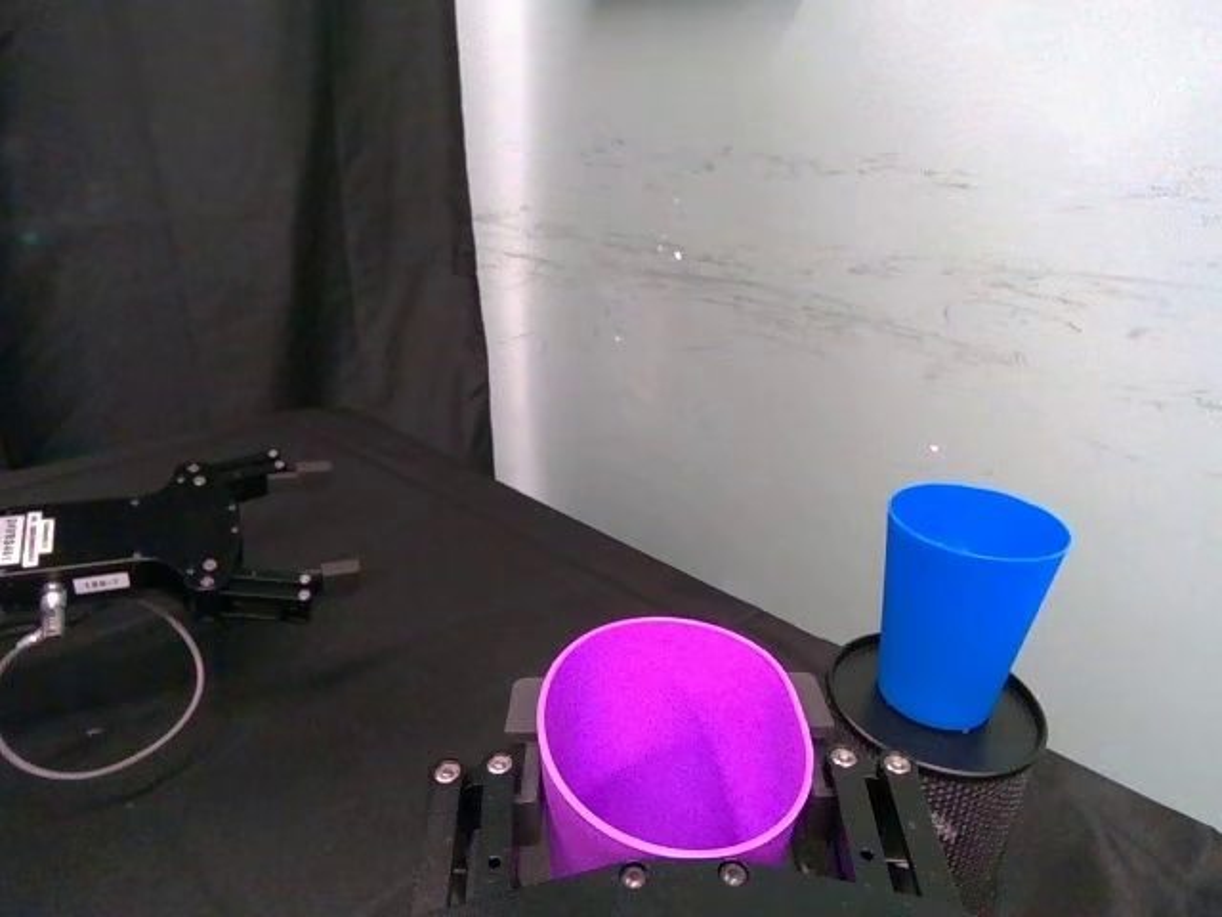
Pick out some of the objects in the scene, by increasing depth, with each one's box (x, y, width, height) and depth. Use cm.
1. blue cup: [878, 483, 193, 249]; 25.5 cm
2. black mesh cup: [827, 634, 219, 283]; 26.7 cm

